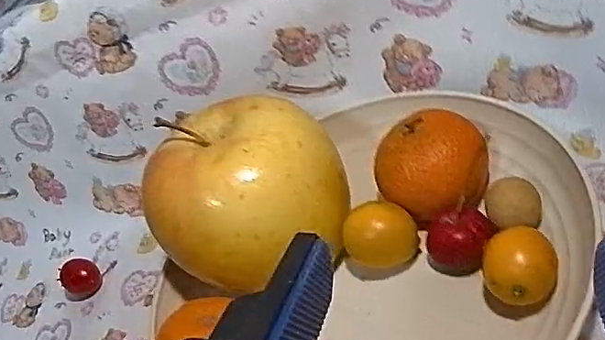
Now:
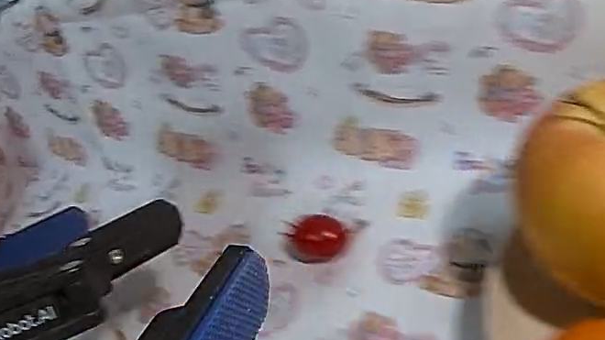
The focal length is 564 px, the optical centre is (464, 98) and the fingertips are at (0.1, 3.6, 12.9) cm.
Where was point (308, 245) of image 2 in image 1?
[71, 286]
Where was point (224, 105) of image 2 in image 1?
[18, 188]
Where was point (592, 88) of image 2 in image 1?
[198, 112]
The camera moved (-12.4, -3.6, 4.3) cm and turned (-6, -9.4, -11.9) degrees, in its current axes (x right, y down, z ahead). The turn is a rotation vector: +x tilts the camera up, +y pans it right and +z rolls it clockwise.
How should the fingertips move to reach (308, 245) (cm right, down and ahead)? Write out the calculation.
In image 1: (71, 286)
Lens distortion: too large to triangulate
Depth: about 25.6 cm
Right of the camera: about -7.5 cm
Down from the camera: about 7.1 cm
From the fingertips = (right, down, depth) - fingertips = (-7.5, 7.1, 25.6) - (0.1, 3.6, 12.9) = (-7.6, 3.5, 12.7) cm
Between the fingers? no
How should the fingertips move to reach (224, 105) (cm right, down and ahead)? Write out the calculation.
In image 1: (18, 188)
Lens distortion: too large to triangulate
Depth: about 30.5 cm
Right of the camera: about -13.9 cm
Down from the camera: about 0.4 cm
From the fingertips = (right, down, depth) - fingertips = (-13.9, 0.4, 30.5) - (0.1, 3.6, 12.9) = (-14.0, -3.2, 17.6) cm
Between the fingers? no
